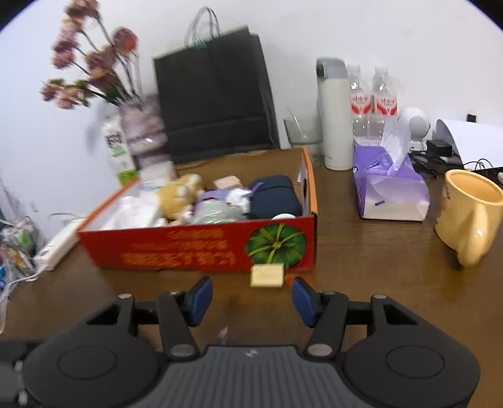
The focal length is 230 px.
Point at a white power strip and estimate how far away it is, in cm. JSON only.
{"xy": [55, 251], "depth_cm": 33.4}
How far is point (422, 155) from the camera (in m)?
0.44
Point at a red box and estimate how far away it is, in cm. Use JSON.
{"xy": [231, 247], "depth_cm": 23.2}
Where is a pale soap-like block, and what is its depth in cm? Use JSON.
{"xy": [266, 275], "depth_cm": 22.8}
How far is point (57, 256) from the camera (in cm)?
33.8
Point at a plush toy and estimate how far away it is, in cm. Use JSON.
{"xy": [177, 197], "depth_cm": 35.9}
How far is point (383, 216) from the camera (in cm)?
28.3
